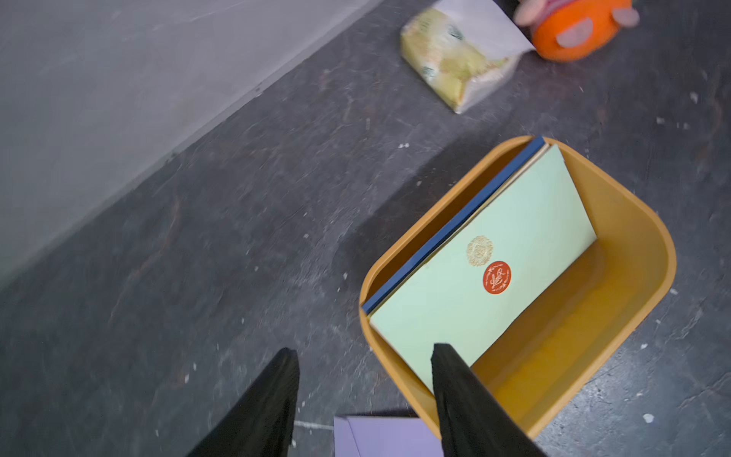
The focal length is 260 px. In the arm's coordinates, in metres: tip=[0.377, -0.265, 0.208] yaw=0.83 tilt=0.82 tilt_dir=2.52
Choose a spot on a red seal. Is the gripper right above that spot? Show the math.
Red seal: pixel (496, 280)
Where the gripper would land: (385, 336)
Offset right in the picture ≈ 0.103 m
Offset up in the picture ≈ 0.044 m
Picture right, in the arm's axes = (cos(yaw), sin(yaw)) = (cos(0.83), sin(0.83)) = (0.675, 0.738)
Picture up, in the arm's axes = (-sin(yaw), cos(yaw)) = (-0.738, 0.675)
Move = offset right · picture right + offset up · picture up = 0.103 · (0.675, 0.738) + 0.044 · (-0.738, 0.675) = (0.037, 0.106) m
Goal = tip + move = (0.377, -0.265) + (0.037, 0.106) = (0.414, -0.159) m
Length of the move = √(0.037² + 0.106²) = 0.112 m
Lined up (within 0.02 m)? 0.112 ≥ 0.02, so no
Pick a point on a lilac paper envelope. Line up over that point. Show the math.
Lilac paper envelope: pixel (366, 437)
Where the gripper would land: (385, 336)
Offset right in the picture ≈ -0.025 m
Offset up in the picture ≈ -0.091 m
Picture right, in the arm's axes = (cos(yaw), sin(yaw)) = (cos(0.83), sin(0.83)) = (0.675, 0.738)
Picture up, in the arm's axes = (-sin(yaw), cos(yaw)) = (-0.738, 0.675)
Move = offset right · picture right + offset up · picture up = -0.025 · (0.675, 0.738) + (-0.091) · (-0.738, 0.675) = (0.050, -0.080) m
Goal = tip + move = (0.377, -0.265) + (0.050, -0.080) = (0.427, -0.345) m
Length of the move = √(0.050² + (-0.080)²) = 0.094 m
Lined up already (within 0.02 m)? 0.094 ≥ 0.02, so no
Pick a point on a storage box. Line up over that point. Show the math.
Storage box: pixel (549, 353)
Where the gripper would land: (385, 336)
Offset right in the picture ≈ 0.140 m
Offset up in the picture ≈ -0.013 m
Picture right, in the arm's axes = (cos(yaw), sin(yaw)) = (cos(0.83), sin(0.83)) = (0.675, 0.738)
Picture up, in the arm's axes = (-sin(yaw), cos(yaw)) = (-0.738, 0.675)
Move = offset right · picture right + offset up · picture up = 0.140 · (0.675, 0.738) + (-0.013) · (-0.738, 0.675) = (0.104, 0.095) m
Goal = tip + move = (0.377, -0.265) + (0.104, 0.095) = (0.481, -0.170) m
Length of the move = √(0.104² + 0.095²) = 0.141 m
Lined up already (within 0.02 m)? 0.141 ≥ 0.02, so no
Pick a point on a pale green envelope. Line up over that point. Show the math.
Pale green envelope: pixel (534, 222)
Where the gripper would land: (385, 336)
Offset right in the picture ≈ 0.140 m
Offset up in the picture ≈ 0.090 m
Picture right, in the arm's axes = (cos(yaw), sin(yaw)) = (cos(0.83), sin(0.83)) = (0.675, 0.738)
Picture up, in the arm's axes = (-sin(yaw), cos(yaw)) = (-0.738, 0.675)
Move = offset right · picture right + offset up · picture up = 0.140 · (0.675, 0.738) + 0.090 · (-0.738, 0.675) = (0.028, 0.164) m
Goal = tip + move = (0.377, -0.265) + (0.028, 0.164) = (0.405, -0.101) m
Length of the move = √(0.028² + 0.164²) = 0.166 m
Lined up already (within 0.02 m)? 0.166 ≥ 0.02, so no
